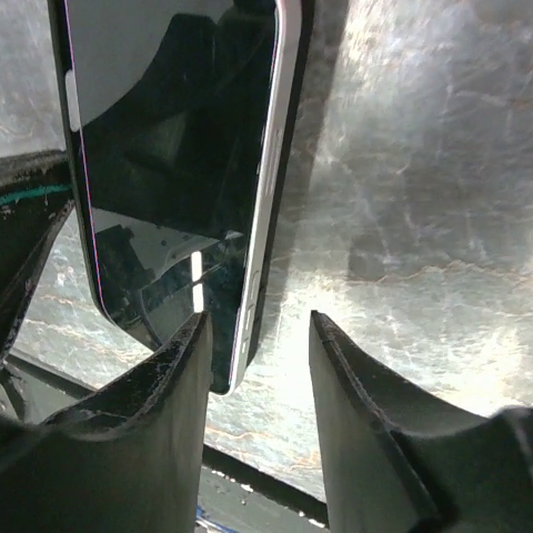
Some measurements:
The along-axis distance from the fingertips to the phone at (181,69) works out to 1.5 in.
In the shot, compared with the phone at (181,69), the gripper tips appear lower.
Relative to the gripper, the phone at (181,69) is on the left.
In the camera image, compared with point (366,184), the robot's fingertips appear lower.
